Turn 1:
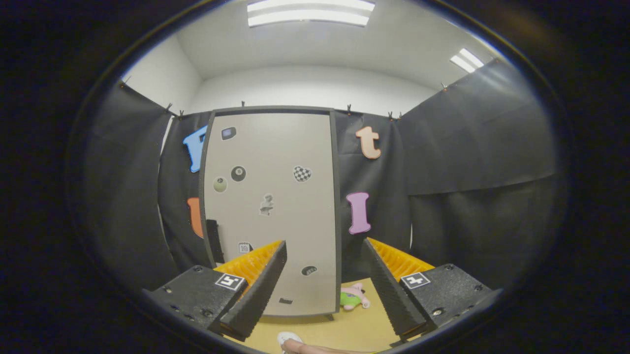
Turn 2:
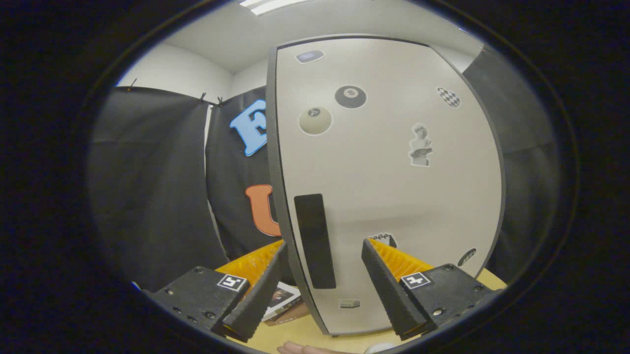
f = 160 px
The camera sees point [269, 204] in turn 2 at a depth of 80.3 centimeters.
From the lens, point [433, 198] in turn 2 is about 18.3 centimeters away.
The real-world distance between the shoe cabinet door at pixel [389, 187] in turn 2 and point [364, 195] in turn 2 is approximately 3.6 centimeters.
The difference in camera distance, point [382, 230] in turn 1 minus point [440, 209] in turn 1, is 34.7 centimeters.
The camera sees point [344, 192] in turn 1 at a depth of 105.7 centimeters.
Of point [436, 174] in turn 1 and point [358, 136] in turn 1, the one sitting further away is point [358, 136] in turn 1.
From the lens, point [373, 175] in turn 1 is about 107.8 centimeters away.
